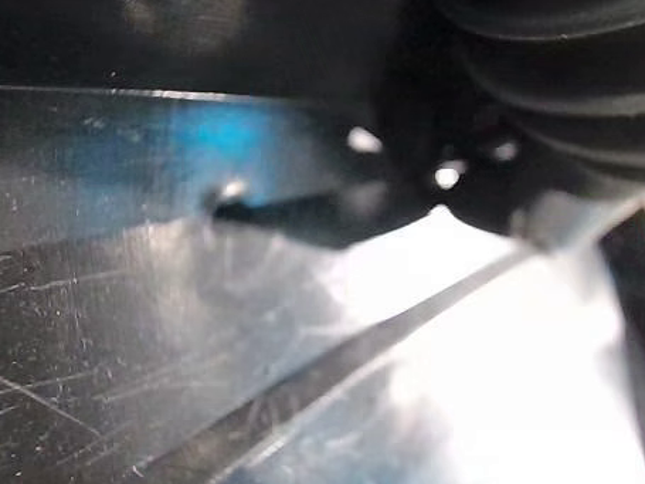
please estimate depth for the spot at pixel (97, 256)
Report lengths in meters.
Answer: Approximately 0.07 m
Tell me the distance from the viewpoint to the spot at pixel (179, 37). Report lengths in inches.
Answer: Approximately 3 in
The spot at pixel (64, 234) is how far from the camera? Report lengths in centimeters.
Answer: Approximately 6 cm
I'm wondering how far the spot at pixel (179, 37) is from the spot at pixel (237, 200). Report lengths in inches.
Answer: Approximately 1 in
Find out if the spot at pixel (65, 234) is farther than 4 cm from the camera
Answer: Yes
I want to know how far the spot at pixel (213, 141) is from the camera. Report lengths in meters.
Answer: Approximately 0.08 m
